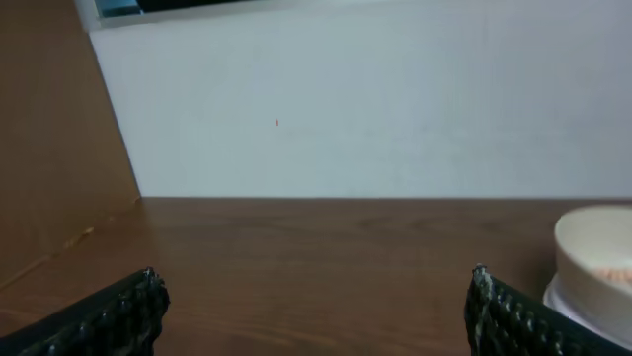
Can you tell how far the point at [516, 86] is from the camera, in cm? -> 52.2 centimeters
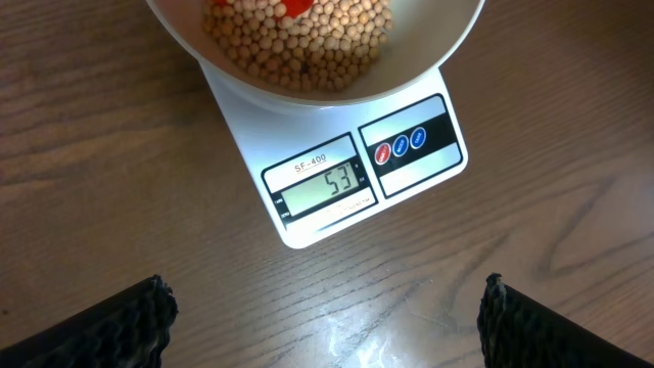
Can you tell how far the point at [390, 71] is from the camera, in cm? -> 18.7 centimeters
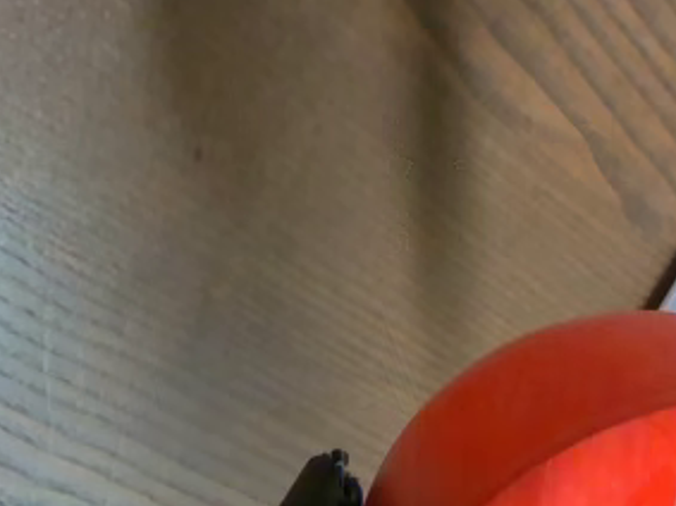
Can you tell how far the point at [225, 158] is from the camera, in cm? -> 24.3 centimeters
